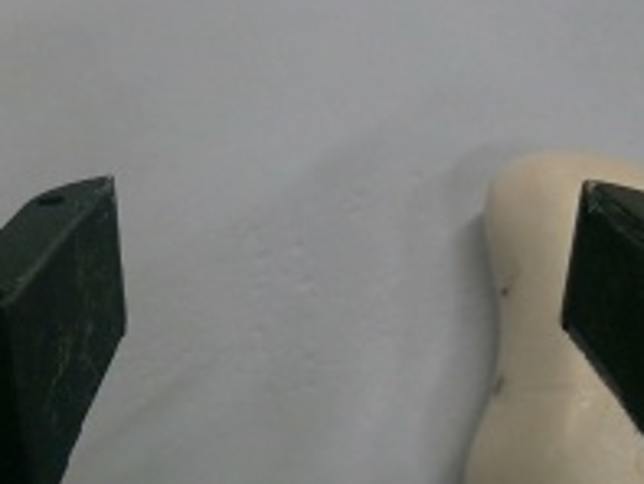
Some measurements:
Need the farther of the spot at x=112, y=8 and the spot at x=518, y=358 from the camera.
spot at x=112, y=8
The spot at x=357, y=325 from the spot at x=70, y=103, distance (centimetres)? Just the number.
9.0
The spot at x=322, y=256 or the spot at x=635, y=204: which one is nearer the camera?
spot at x=635, y=204
